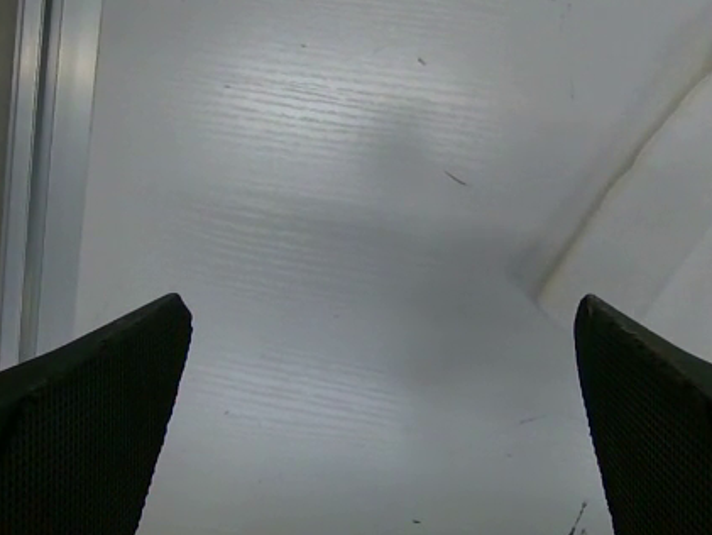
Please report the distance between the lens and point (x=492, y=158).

Roughly 31 centimetres.

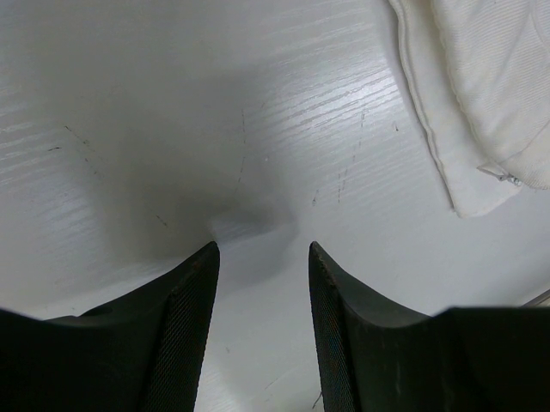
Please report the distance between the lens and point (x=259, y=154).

Roughly 13 centimetres.

